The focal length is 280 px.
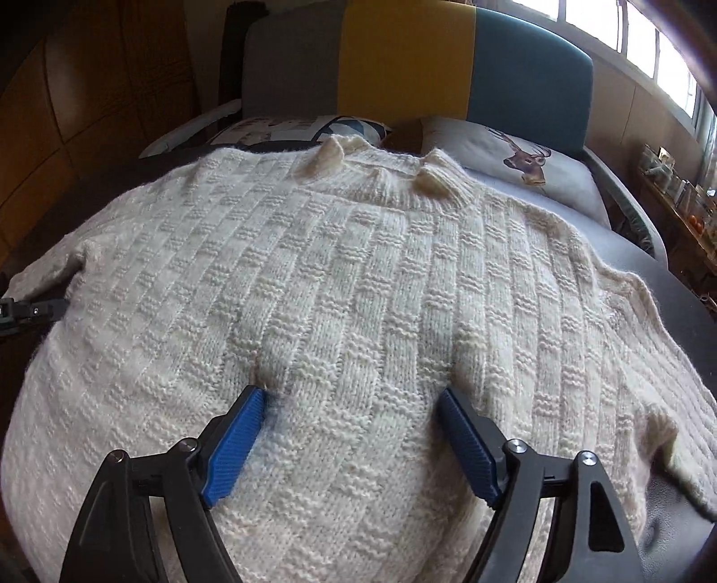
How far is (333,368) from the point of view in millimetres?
118

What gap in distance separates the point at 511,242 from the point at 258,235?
0.576 feet

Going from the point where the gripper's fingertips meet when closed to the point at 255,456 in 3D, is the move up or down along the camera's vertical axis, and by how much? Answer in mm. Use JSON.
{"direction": "down", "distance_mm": 20}

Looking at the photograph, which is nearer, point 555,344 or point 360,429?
point 360,429

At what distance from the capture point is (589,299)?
14.4 centimetres

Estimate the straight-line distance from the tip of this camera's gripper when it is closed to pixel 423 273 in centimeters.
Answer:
7.4

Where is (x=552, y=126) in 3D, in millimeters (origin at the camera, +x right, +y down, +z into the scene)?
(555, -515, 482)

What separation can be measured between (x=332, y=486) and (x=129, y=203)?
1.056 ft

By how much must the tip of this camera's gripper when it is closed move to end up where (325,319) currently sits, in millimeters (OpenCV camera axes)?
(-14, -33, 4)

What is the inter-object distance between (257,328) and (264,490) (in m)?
0.075

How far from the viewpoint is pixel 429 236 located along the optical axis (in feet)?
0.564

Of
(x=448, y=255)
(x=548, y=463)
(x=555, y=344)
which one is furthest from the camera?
(x=448, y=255)

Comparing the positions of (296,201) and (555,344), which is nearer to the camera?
(555,344)

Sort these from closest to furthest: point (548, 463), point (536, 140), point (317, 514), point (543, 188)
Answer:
point (548, 463) < point (317, 514) < point (543, 188) < point (536, 140)

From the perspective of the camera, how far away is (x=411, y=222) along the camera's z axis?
18.0 centimetres

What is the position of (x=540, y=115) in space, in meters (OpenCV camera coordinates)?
(0.516, -0.538, 0.477)

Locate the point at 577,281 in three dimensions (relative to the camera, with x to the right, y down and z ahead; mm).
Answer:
(164, -22, 152)

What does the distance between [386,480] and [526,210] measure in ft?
0.740

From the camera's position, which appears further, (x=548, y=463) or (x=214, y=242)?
(x=214, y=242)

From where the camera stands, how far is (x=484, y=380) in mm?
115

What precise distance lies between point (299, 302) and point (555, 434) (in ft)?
0.478

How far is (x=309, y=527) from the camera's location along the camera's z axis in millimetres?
78

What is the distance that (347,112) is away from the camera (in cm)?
66.8

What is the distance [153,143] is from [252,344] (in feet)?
2.641

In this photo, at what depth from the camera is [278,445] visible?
0.097 m

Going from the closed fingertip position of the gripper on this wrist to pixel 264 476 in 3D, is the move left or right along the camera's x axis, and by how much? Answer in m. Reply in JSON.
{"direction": "left", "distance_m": 0.035}

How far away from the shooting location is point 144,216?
7.56 inches
